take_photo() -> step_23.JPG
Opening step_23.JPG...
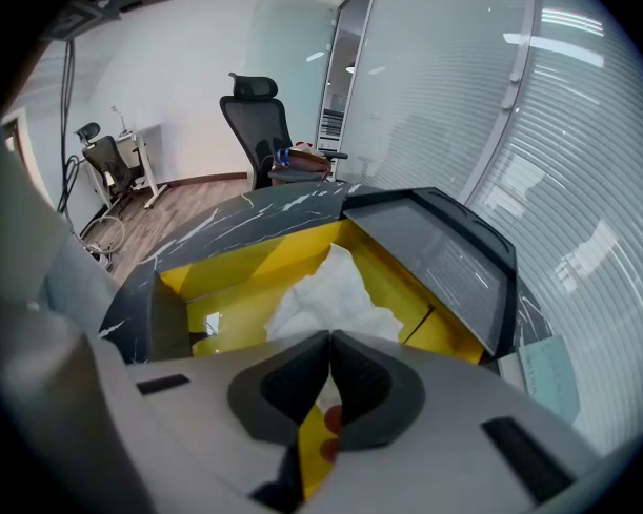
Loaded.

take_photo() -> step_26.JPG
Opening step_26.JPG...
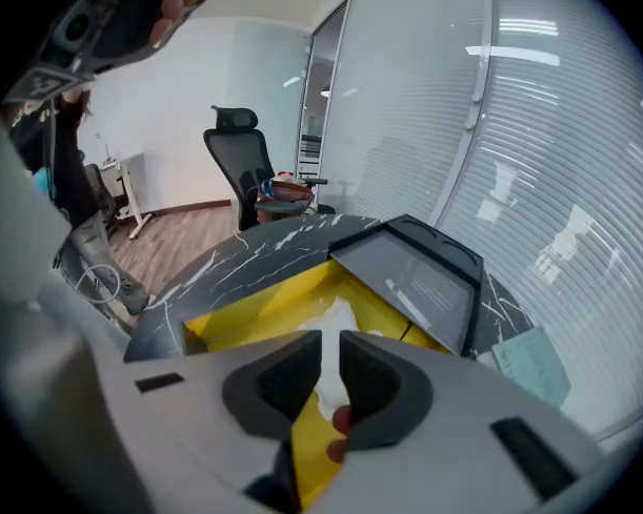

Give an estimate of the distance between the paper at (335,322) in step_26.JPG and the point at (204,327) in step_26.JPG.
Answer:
15.2 centimetres
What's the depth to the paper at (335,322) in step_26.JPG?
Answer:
19.3 centimetres from the camera.
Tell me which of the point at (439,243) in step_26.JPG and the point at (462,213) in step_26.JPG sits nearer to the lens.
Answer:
The point at (439,243) in step_26.JPG is in front.
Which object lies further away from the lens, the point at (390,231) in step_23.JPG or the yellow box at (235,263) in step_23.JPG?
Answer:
That would be the point at (390,231) in step_23.JPG.
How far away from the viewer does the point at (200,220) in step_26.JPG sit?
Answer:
The camera is 159.8 centimetres from the point at (200,220) in step_26.JPG.
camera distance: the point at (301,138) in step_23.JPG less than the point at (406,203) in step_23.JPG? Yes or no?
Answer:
no
